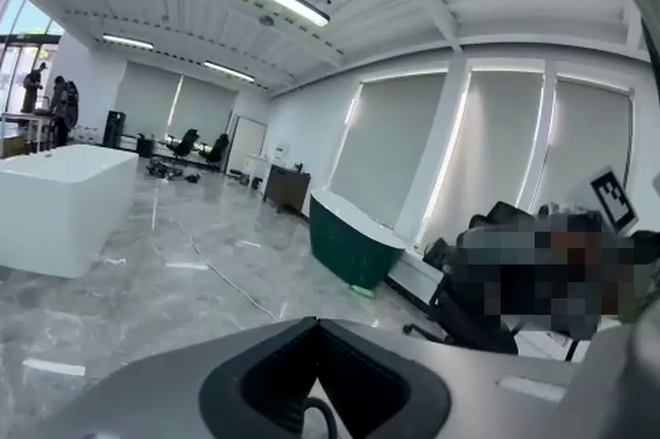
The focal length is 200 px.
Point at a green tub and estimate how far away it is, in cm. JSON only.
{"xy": [359, 235], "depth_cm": 174.3}
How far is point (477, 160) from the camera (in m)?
1.679
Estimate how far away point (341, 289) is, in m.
1.762
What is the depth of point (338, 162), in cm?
337.5
